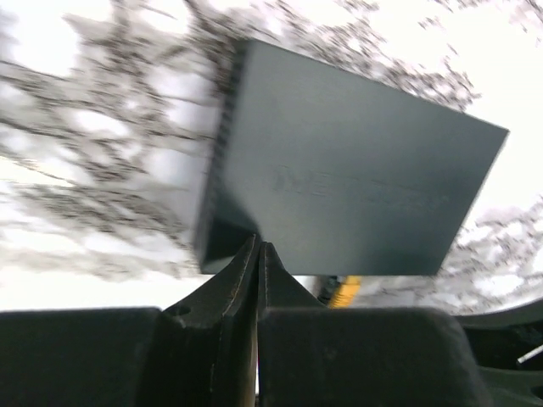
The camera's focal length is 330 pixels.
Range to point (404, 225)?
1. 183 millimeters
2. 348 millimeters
1.
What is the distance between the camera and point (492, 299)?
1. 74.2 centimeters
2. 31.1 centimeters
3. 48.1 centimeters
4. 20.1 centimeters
2.
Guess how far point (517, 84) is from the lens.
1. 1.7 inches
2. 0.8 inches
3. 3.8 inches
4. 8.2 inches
4.
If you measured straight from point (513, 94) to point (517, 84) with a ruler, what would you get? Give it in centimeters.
0.6 centimeters
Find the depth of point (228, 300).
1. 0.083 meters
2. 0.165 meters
1.
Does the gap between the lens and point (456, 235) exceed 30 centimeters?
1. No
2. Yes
1.
